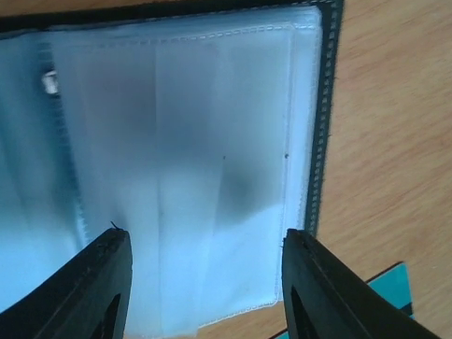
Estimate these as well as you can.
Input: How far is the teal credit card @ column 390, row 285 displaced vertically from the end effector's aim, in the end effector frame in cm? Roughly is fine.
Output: 8 down
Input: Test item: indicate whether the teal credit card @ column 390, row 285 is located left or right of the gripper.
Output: right
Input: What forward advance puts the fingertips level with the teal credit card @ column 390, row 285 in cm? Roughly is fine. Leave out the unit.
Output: 6
